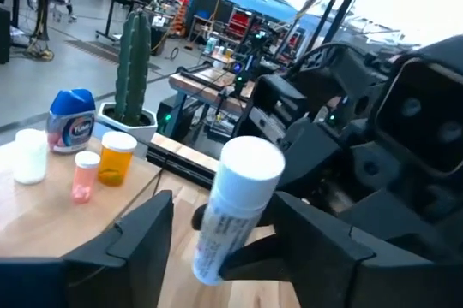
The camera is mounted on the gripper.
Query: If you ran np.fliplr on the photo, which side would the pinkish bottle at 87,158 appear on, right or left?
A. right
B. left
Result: A
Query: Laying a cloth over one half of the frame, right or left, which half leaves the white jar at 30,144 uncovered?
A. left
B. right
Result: B
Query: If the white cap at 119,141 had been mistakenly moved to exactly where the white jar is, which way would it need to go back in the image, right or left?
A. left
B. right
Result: B
